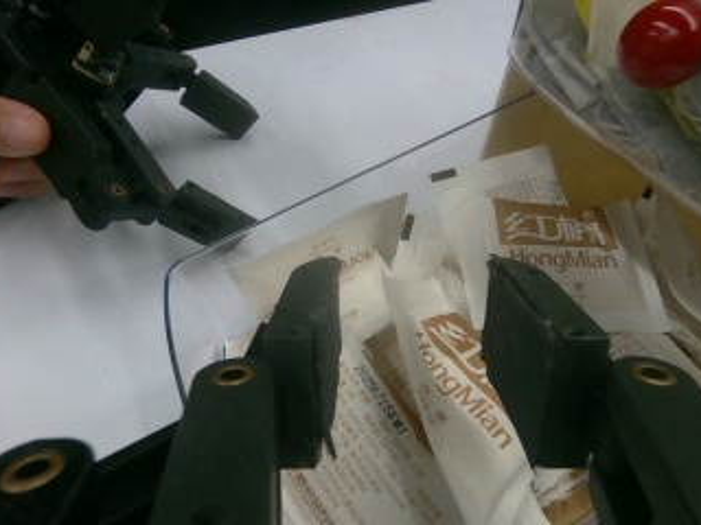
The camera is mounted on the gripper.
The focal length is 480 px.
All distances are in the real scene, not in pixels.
So how far is point [101, 265] from point [621, 399]? Tell me briefly.
Looks like 22.3 cm.

Does the gap between the lens and point [682, 202] exceed 20 cm? (Y/N)
N

Give me the range from the camera to point [112, 429]. Tell me briefly.
That's 17.6 cm.

